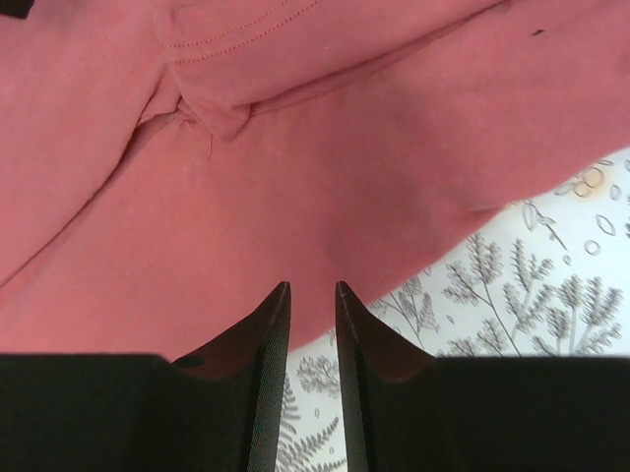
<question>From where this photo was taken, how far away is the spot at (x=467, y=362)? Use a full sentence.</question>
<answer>Relative to the camera, the spot at (x=467, y=362) sits at a depth of 3 cm.</answer>
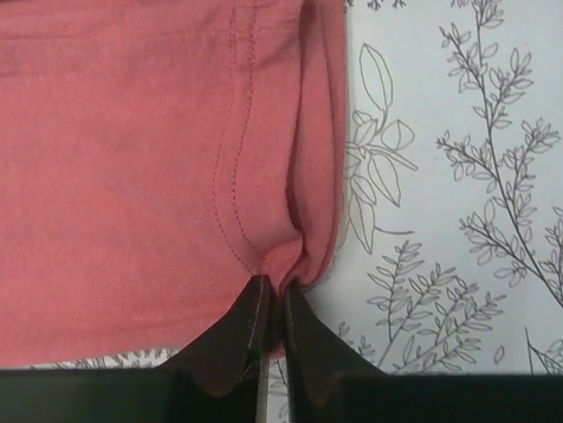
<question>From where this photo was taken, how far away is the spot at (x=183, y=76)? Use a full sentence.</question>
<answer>Relative to the camera, the spot at (x=183, y=76) sits at a depth of 15 cm.</answer>
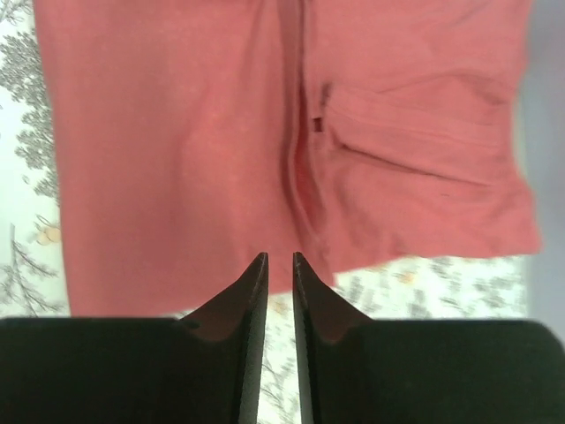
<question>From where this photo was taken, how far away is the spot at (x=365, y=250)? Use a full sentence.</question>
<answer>Relative to the camera, the spot at (x=365, y=250) sits at a depth of 31 cm.</answer>
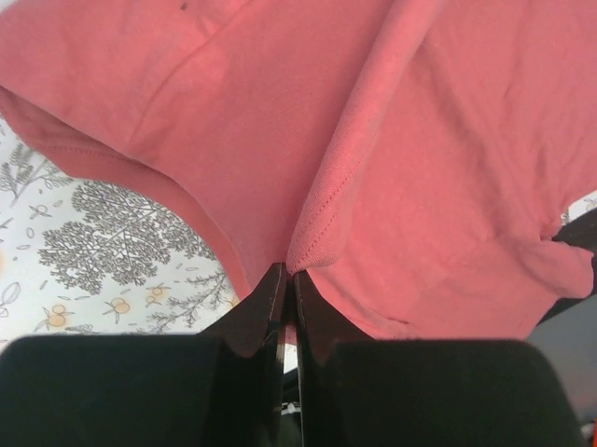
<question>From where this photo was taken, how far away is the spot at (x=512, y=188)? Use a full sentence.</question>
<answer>Relative to the camera, the spot at (x=512, y=188) sits at a depth of 30 cm.</answer>
